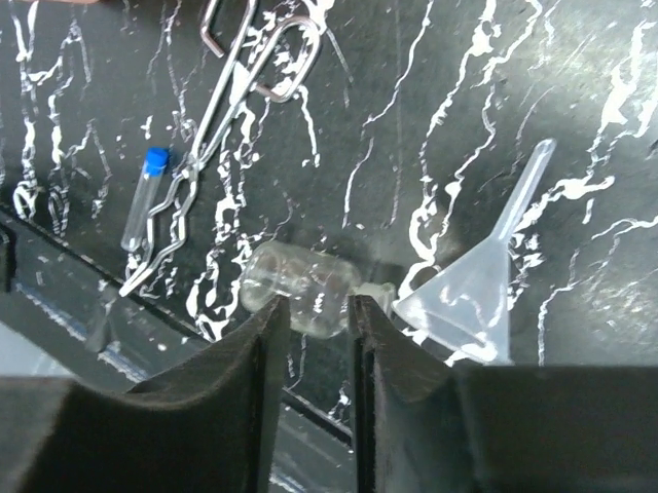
### How far away from the viewer does the black marbled table @ [625, 154] sit in inches?
The black marbled table @ [625, 154] lies at roughly 8 inches from the camera.

### Give me the range from the camera to the point at [186, 348]. Report lengths in inches.
The point at [186, 348] has a depth from the camera of 14 inches.

### What's the camera depth reading for the point at [56, 78] in inches?
Looking through the camera, the point at [56, 78] is about 13 inches away.

### Distance between the black marbled table @ [625, 154] and the point at [186, 348] please
Report lengths in inches.
The distance from the black marbled table @ [625, 154] to the point at [186, 348] is 12 inches.

### Which one is more distant from the lens: the point at [636, 165] or the point at [57, 22]?
Depth comparison of the point at [636, 165] and the point at [57, 22]: the farther is the point at [57, 22].

### Depth reading at the point at [243, 344] in inches?
The point at [243, 344] is at a depth of 4 inches.

### Find which of the point at [113, 345] and the point at [411, 82] lies farther from the camera.
In terms of distance to the camera, between the point at [113, 345] and the point at [411, 82] the larger belongs to the point at [113, 345].

